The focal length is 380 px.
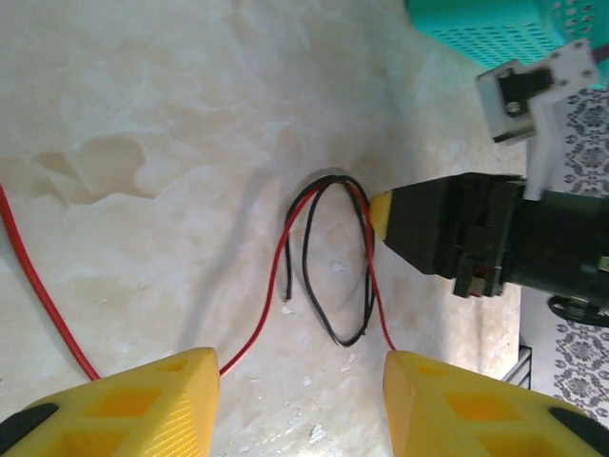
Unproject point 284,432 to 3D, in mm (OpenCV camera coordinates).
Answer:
(-8, 126, 233)

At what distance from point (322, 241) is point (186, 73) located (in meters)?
0.13

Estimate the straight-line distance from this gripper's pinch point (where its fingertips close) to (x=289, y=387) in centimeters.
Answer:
15.4

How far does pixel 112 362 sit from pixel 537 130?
9.13 inches

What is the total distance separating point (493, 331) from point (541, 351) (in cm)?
20.5

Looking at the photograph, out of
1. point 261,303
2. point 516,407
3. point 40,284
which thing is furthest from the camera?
point 261,303

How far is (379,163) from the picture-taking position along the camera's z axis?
0.29 meters

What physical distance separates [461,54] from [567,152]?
0.32 meters

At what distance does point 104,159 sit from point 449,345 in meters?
0.38

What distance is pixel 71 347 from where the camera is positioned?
146mm

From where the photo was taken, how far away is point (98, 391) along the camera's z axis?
6.9 centimetres

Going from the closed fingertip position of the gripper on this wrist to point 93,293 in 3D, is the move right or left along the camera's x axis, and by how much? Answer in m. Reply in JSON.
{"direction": "left", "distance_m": 0.085}

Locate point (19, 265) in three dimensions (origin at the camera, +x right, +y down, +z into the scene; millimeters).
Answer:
(-101, 12, 134)

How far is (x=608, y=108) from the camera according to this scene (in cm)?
53.5

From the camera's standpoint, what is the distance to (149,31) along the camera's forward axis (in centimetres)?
16.2

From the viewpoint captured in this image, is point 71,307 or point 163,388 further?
point 71,307

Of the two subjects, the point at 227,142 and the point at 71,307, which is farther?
the point at 227,142

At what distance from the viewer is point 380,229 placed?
24.6cm

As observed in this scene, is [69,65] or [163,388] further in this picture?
[69,65]

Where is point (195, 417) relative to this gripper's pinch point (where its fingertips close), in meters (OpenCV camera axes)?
(-0.022, 0.004, -0.018)

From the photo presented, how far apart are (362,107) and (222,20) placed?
0.12 m

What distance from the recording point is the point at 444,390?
70 mm

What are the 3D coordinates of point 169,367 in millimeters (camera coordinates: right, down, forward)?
(-28, 29, 80)

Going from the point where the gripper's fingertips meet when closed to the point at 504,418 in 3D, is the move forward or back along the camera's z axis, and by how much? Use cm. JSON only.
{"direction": "back", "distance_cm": 2.9}

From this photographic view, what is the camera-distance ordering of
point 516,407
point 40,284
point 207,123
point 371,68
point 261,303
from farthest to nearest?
point 371,68
point 261,303
point 207,123
point 40,284
point 516,407

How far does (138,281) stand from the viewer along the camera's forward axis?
0.17 m

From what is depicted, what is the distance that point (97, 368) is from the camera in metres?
0.15
